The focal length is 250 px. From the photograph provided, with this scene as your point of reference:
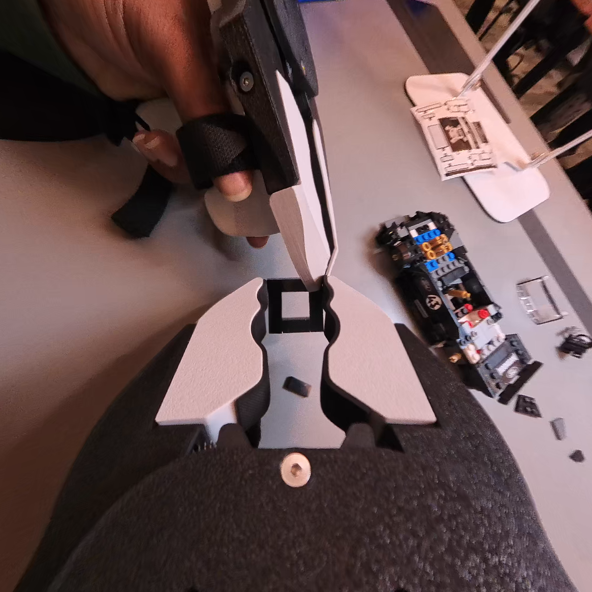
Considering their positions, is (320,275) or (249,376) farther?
(320,275)

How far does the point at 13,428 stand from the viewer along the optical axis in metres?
0.118

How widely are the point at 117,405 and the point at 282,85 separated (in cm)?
12.3

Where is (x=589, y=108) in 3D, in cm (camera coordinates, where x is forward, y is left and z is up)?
(152.5, -180.2, 114.8)

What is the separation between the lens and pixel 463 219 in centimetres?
28.1

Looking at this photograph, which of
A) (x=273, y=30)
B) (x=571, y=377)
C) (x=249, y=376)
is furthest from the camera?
(x=571, y=377)

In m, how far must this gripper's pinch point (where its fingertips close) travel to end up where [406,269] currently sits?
0.116

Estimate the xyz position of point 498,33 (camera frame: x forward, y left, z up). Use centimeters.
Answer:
(220.1, -179.1, 232.4)

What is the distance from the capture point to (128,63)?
10.7 cm

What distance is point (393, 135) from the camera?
284 mm

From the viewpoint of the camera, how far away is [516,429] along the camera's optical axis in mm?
218

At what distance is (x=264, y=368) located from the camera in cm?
7.6

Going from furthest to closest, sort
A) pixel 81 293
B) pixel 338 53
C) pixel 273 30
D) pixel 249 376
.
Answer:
pixel 338 53
pixel 81 293
pixel 273 30
pixel 249 376

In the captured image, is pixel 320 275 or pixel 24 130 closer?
pixel 320 275

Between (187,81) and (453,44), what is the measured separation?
0.543 metres

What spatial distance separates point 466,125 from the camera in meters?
0.308

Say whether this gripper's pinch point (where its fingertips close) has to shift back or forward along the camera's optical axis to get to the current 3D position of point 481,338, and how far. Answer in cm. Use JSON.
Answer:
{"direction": "forward", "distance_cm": 5.9}

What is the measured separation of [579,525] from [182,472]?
34.8 cm

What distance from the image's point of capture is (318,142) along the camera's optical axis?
140mm

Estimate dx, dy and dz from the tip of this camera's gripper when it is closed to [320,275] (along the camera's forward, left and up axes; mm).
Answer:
(-14, -13, 2)

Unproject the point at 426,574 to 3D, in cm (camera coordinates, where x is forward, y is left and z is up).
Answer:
(3.8, -2.0, -4.2)

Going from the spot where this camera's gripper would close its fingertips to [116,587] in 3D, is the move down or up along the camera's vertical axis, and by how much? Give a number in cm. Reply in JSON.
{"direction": "down", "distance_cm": 5.1}

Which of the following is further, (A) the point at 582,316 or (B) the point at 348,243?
(A) the point at 582,316

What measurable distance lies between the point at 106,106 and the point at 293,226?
13.8 centimetres

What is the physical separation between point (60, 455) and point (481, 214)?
41.5 cm

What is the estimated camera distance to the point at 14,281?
0.135 metres

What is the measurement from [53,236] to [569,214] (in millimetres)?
599
